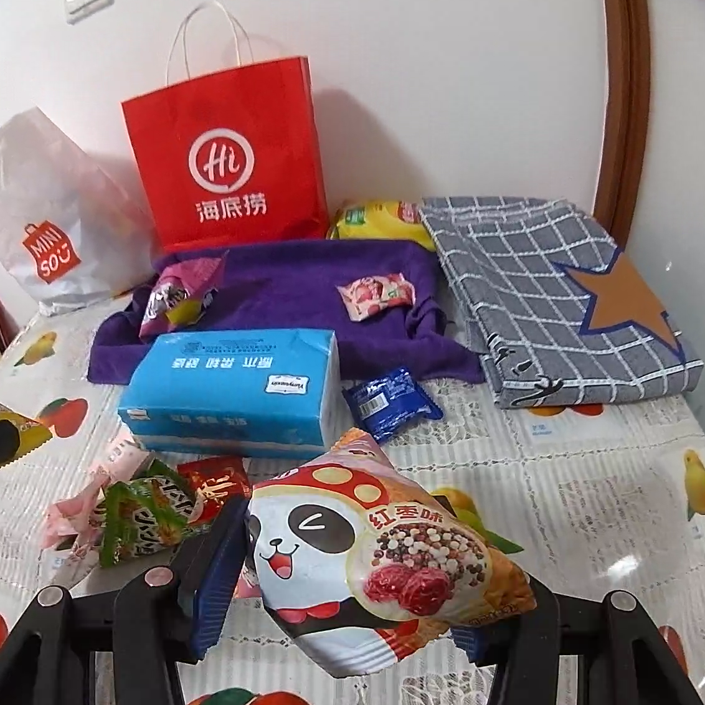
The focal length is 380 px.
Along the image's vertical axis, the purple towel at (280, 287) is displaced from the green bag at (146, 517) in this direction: up.
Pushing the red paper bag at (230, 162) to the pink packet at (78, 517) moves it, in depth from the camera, closer
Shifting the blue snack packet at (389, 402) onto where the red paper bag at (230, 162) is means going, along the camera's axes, 6.5 in to the left, 11.2 in up and 3.8 in forward.
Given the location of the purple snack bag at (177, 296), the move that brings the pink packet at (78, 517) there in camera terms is 0.3 in to the right, 7.4 in up and 6.2 in forward.
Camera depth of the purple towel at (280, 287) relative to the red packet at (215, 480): farther.
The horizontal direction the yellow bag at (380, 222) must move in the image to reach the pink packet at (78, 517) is left.
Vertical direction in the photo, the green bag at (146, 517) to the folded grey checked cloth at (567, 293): up.
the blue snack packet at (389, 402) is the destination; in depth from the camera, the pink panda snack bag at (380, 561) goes farther
